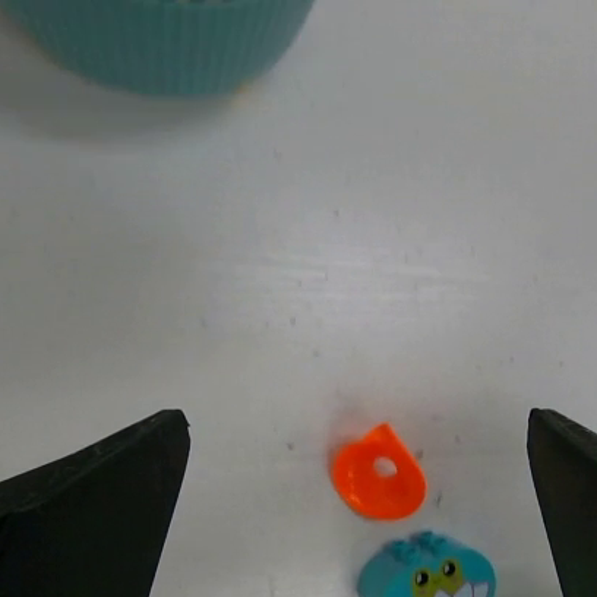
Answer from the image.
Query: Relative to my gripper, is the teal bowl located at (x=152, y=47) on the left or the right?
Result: Left.
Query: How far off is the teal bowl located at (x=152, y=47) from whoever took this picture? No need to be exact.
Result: 0.21m.
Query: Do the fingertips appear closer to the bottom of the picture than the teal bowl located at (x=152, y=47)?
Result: Yes.
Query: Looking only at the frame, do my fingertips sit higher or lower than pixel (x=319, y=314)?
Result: Lower.
